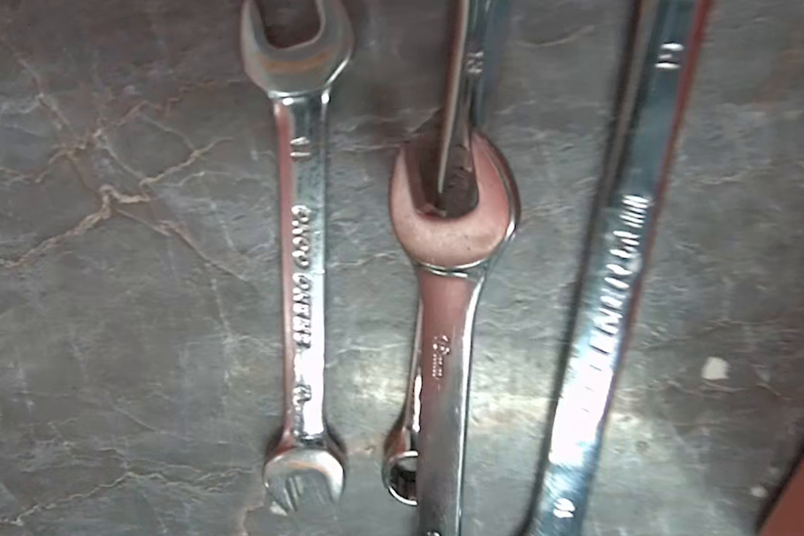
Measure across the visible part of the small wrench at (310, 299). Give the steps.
Actual span ≈ 13.5 cm
Endpoints: (297, 42), (321, 501)
Span in the image = √((321 − 297)² + (501 − 42)²) = 460 px
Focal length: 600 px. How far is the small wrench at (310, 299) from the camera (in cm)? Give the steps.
Depth = focal length × actual span ÷ span in the image = 600 × 13.5 ÷ 460 = 17.6 cm
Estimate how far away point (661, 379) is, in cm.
17.7
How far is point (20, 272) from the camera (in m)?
0.183
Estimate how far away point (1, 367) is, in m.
0.194
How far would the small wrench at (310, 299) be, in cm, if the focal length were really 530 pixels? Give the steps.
Depth = focal length × actual span ÷ span in the image = 530 × 13.5 ÷ 460 = 15.6 cm
